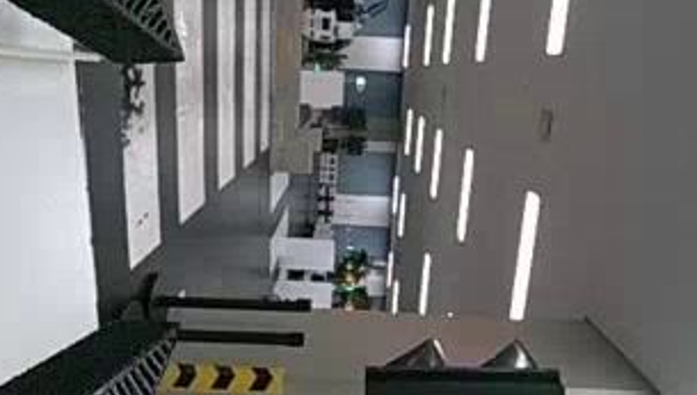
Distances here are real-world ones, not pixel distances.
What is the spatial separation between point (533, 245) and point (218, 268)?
2.702 metres

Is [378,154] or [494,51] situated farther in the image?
[378,154]

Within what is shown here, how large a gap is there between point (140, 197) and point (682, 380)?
9.237ft

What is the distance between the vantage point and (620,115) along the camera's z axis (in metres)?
2.953

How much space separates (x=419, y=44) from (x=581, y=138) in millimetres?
8693

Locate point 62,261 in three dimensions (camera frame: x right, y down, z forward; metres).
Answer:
(-0.327, 0.073, 0.572)

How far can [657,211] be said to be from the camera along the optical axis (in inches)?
100.40

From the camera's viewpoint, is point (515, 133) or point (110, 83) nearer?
point (110, 83)

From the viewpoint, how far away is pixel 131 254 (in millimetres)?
2509

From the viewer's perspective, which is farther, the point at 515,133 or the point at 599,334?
the point at 515,133

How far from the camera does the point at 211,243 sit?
400.5cm

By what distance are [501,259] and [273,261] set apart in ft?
11.832

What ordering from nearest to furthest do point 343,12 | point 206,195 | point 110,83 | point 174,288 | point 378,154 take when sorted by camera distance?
point 110,83
point 174,288
point 206,195
point 343,12
point 378,154

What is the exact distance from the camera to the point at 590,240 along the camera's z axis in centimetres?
323.6

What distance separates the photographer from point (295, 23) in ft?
23.590

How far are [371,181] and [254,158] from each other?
8.489 m

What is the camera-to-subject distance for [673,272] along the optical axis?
7.903 ft

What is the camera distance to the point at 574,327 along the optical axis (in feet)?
10.211

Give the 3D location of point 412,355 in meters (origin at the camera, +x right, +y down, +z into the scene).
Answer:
(0.254, 0.626, 1.966)

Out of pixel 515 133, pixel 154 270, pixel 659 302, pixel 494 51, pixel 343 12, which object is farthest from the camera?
pixel 343 12

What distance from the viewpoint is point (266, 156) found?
631.3 centimetres

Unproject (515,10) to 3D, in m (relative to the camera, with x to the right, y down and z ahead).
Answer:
(1.703, -1.917, 4.984)

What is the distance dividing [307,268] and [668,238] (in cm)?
583.2
